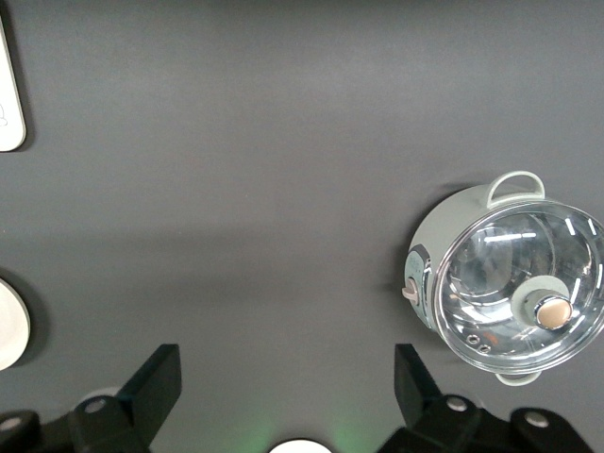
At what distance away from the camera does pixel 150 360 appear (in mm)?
136

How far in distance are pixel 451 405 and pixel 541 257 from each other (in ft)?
1.669

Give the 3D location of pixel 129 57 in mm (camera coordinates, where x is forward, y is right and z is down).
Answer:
(510, -246, -241)

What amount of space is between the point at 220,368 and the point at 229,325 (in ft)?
0.293

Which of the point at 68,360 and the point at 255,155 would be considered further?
the point at 68,360

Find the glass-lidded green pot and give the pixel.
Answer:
(505, 279)

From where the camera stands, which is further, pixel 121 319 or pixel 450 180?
pixel 121 319

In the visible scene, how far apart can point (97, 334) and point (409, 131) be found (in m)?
0.614

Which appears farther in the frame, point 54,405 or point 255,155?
point 54,405

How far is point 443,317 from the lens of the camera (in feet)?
1.580

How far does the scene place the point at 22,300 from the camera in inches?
23.89

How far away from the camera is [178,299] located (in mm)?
609

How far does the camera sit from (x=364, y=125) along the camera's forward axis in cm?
53.6

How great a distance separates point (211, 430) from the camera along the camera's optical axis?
0.681 metres

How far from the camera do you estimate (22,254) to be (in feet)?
1.927

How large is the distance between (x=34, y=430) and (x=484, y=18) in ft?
2.032

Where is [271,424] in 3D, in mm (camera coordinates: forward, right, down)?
(678, -62, 367)

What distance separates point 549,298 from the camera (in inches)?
16.17
